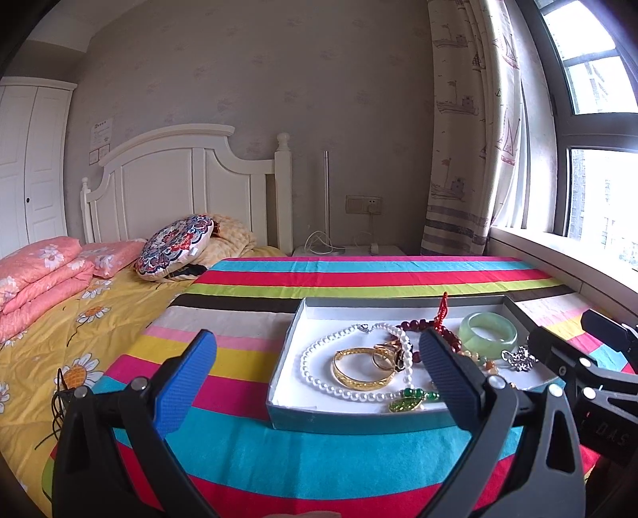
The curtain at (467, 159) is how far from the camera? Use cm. 77.6 cm
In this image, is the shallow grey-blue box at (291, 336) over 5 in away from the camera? yes
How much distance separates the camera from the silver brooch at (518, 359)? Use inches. 7.2 in
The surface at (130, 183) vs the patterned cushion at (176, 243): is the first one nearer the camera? no
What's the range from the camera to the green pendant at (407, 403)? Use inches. 6.5 in
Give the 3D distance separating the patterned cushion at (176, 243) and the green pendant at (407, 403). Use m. 0.872 m
